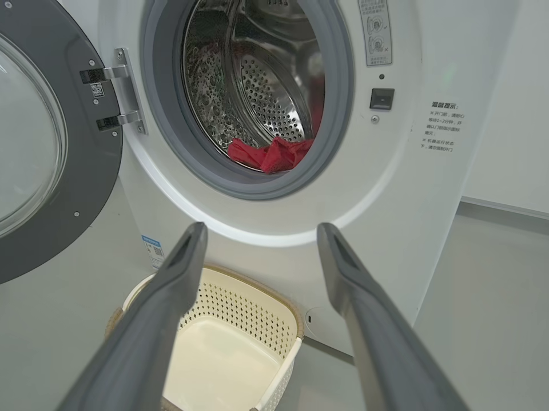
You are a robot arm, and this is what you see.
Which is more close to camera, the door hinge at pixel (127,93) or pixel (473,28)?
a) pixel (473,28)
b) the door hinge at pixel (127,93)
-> a
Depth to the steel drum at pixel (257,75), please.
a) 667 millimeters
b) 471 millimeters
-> a
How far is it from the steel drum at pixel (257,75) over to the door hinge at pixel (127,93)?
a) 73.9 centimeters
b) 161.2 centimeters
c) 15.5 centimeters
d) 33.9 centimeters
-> d
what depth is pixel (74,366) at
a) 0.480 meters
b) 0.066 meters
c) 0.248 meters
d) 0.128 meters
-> a
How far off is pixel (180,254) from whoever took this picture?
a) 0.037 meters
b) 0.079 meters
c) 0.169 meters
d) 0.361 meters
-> b
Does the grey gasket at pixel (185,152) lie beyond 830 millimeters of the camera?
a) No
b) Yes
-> a
